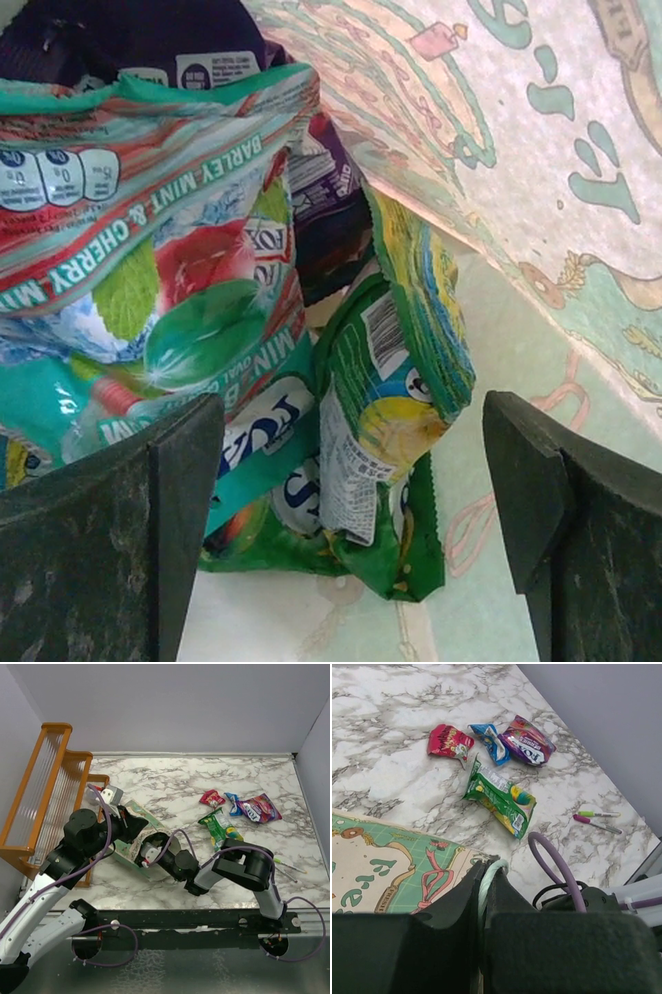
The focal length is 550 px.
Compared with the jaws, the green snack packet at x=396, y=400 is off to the right.
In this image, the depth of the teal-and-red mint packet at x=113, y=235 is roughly 5.4 in.
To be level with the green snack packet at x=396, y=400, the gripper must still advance 0.6 in.
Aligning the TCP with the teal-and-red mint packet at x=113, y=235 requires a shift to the left.
